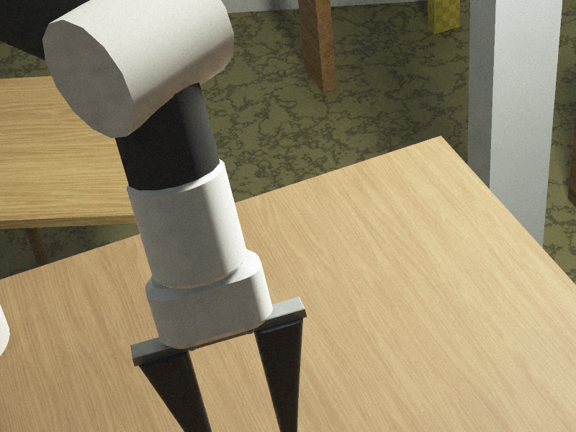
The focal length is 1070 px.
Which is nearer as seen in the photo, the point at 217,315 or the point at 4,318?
the point at 217,315

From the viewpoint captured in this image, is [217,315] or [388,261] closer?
[217,315]

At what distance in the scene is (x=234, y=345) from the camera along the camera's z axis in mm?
908

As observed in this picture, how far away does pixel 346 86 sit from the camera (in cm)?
273.5

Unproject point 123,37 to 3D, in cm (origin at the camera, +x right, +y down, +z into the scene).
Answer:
(-7.9, -8.6, 51.4)

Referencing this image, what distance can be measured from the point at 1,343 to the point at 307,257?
0.28 metres

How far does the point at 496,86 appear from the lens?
68.86 inches

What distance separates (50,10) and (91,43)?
0.05m

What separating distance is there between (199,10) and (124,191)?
1.23m

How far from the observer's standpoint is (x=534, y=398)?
0.83 meters

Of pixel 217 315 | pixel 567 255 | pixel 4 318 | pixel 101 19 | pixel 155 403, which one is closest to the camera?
pixel 101 19

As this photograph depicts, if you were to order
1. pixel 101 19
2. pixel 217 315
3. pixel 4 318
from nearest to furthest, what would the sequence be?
pixel 101 19 → pixel 217 315 → pixel 4 318

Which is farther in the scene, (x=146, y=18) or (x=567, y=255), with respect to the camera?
(x=567, y=255)

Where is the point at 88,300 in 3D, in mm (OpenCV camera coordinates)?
(-181, 77, 967)

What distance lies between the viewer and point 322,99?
270.1 centimetres

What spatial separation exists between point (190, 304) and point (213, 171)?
76 millimetres

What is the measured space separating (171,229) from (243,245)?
0.05 m

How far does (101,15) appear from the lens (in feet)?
1.70

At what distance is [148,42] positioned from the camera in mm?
521

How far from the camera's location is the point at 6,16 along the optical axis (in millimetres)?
561

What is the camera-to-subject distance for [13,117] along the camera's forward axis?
1944 mm

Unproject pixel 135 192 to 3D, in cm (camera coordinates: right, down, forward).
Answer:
(-8.1, -1.2, 56.8)

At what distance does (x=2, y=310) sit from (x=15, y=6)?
1.444ft
